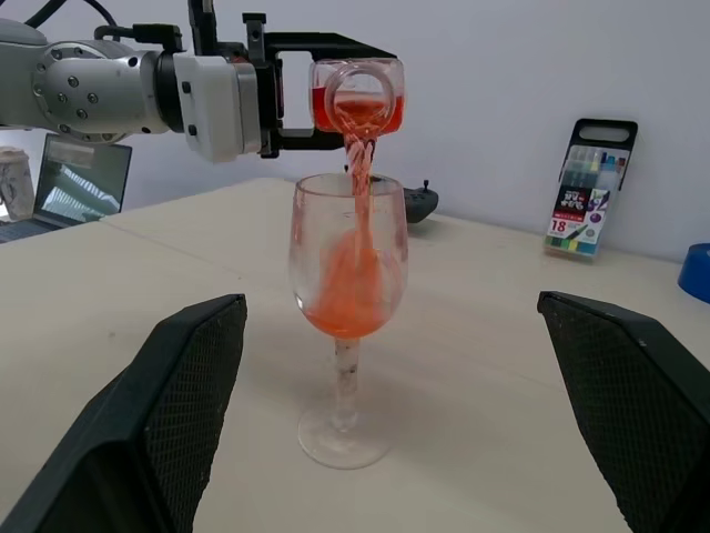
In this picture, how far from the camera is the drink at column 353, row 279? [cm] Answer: 24.5
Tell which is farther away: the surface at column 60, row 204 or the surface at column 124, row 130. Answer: surface at column 60, row 204
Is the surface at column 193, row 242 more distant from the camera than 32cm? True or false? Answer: true
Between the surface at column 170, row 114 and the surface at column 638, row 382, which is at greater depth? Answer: surface at column 170, row 114
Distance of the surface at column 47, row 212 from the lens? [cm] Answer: 107.6
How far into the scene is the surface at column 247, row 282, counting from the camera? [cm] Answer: 50.6
